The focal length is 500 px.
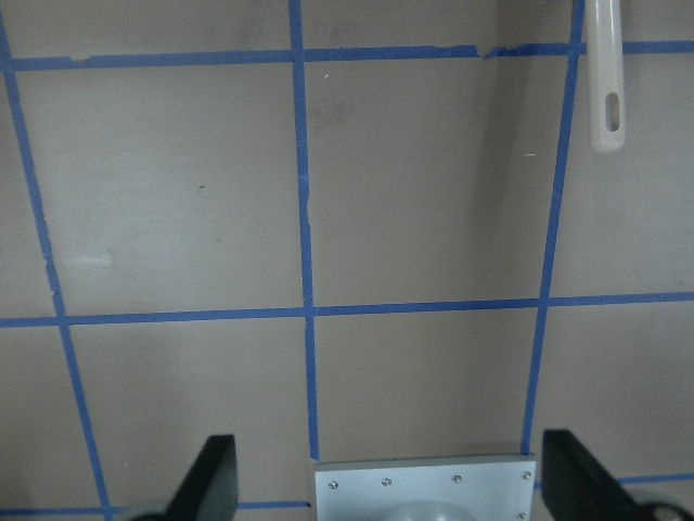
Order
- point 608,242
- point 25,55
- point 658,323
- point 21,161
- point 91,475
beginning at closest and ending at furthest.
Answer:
1. point 25,55
2. point 21,161
3. point 608,242
4. point 658,323
5. point 91,475

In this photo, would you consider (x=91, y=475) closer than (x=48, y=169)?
No

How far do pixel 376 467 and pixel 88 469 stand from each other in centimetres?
32.4

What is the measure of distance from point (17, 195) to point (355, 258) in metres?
0.32

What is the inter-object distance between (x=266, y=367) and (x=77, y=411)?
0.21 metres

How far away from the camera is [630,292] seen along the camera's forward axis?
20.16 inches

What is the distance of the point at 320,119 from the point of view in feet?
1.46

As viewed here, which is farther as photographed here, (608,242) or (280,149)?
(608,242)

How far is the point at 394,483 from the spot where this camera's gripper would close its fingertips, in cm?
45.9

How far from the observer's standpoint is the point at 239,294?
0.50m

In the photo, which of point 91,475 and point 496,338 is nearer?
point 496,338

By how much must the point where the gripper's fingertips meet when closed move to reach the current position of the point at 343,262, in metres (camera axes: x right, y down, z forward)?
(-0.021, -0.055, 0.330)

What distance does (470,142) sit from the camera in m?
0.46

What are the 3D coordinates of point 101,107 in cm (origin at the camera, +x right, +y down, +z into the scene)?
(-21.8, -12.9, 43.3)

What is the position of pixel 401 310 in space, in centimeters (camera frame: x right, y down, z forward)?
(4.9, 5.5, 51.0)

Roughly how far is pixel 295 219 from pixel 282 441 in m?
0.26

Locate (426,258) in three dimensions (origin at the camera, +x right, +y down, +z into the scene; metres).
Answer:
(0.072, 0.002, 0.492)

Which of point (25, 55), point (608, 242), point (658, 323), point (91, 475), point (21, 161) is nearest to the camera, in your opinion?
point (25, 55)

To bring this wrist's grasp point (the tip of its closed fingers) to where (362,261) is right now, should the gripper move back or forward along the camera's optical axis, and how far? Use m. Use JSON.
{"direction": "forward", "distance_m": 0.331}

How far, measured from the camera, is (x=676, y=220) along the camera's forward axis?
0.49 m

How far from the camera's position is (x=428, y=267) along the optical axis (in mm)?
495

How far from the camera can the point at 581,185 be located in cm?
47.3

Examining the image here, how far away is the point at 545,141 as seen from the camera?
1.501ft

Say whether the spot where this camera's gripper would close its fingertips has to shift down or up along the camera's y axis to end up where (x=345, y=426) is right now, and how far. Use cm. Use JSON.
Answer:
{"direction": "down", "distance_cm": 12.7}

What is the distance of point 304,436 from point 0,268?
0.35 meters

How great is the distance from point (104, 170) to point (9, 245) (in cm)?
12.3

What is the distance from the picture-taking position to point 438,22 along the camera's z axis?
42.1 centimetres
